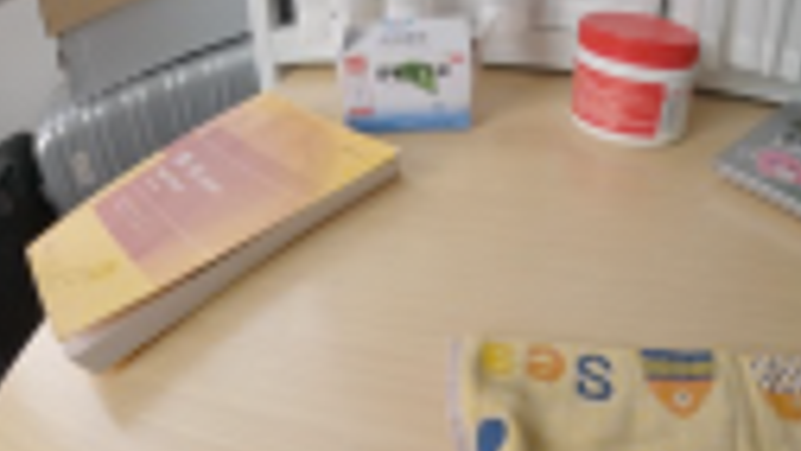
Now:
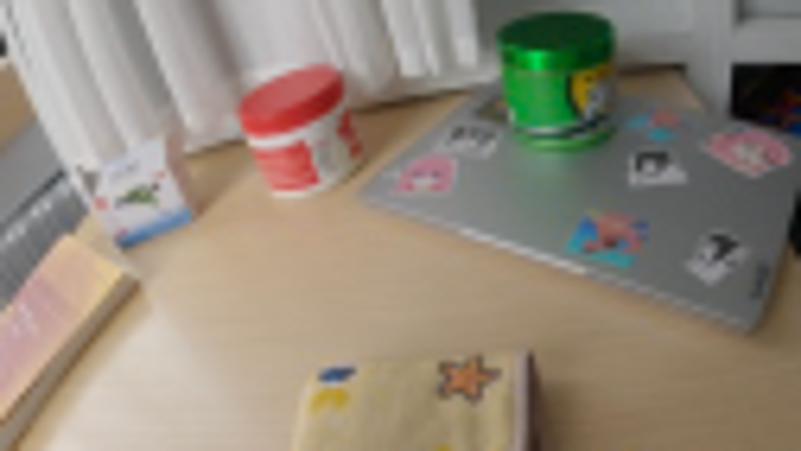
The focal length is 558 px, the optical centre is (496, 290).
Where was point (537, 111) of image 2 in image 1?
out of view
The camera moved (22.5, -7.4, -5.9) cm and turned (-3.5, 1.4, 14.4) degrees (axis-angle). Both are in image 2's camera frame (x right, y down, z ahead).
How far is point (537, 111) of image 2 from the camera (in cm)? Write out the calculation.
Same point in image 1: out of view, so can't triangulate
Depth by eye ≈ 40.5 cm
